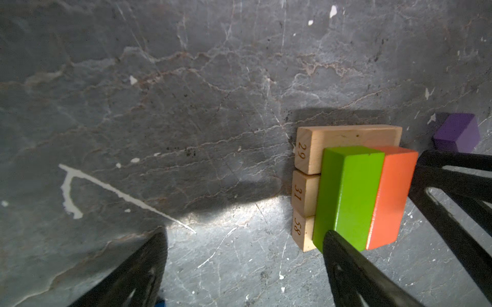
Question: The tan wooden block at pixel <303, 199> width? I need it in cm. Format: JSON
Answer: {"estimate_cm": 1.6}

Question: Distance between the tan wooden block at pixel <303, 199> and the orange bar at pixel <400, 158> please
I need it in cm. Format: JSON
Answer: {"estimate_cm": 6.0}

Question: I'm curious how long the tan wooden block at pixel <303, 199> is. I need it in cm. Format: JSON
Answer: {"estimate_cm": 2.5}

